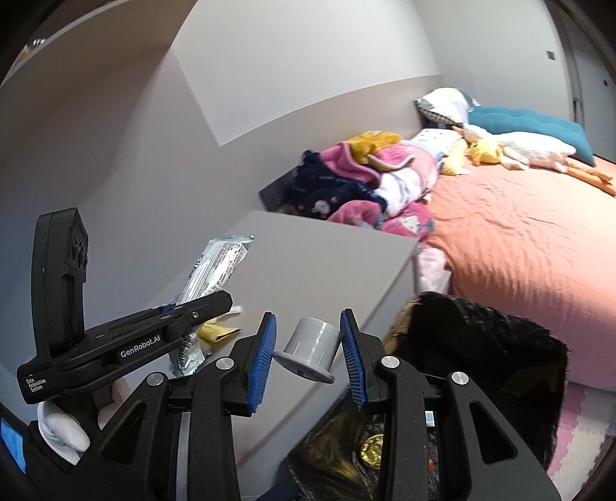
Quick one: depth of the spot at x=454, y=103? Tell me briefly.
From where the picture was taken, the spot at x=454, y=103 is about 1168 millimetres away.
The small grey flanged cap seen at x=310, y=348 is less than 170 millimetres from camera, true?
yes
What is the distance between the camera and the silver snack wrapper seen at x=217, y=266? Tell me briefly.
The silver snack wrapper seen at x=217, y=266 lies at roughly 190 millimetres from the camera.
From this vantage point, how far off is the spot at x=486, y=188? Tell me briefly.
The distance from the camera to the spot at x=486, y=188 is 799 millimetres.
